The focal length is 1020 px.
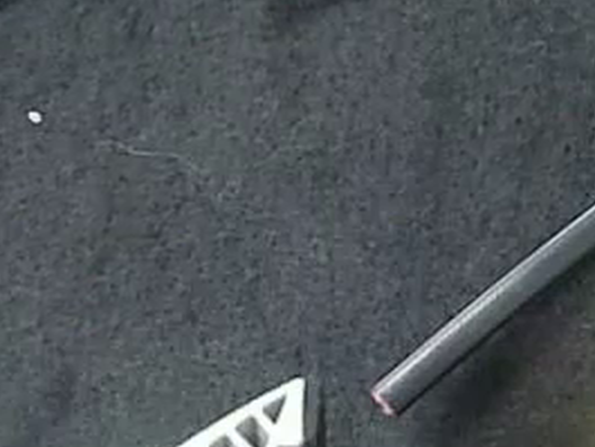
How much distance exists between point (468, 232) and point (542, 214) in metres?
0.01

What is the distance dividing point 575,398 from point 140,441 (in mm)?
64

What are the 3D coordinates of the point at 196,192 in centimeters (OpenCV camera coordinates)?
(-1.6, -0.5, 16.0)

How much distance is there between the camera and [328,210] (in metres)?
0.15

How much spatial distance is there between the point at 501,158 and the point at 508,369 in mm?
31

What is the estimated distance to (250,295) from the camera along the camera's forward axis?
0.15 m

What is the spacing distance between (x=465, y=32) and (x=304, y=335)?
2.03 inches

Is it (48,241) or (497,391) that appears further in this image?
(48,241)

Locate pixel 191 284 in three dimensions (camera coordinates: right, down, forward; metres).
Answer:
(-0.016, 0.009, 0.157)

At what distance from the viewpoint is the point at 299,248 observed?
0.503ft

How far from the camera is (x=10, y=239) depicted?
0.552ft

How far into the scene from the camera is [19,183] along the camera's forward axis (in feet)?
0.56

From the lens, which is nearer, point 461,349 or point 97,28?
point 461,349

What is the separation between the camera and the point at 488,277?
0.473ft

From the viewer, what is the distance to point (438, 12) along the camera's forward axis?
155 millimetres

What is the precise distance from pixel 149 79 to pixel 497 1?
2.23 inches

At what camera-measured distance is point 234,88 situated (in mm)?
163

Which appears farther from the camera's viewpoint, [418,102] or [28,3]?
[28,3]

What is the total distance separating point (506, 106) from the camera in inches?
5.86

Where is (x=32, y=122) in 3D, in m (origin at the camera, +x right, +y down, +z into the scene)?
(-0.043, -0.017, 0.172)

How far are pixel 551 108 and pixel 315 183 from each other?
0.120 ft
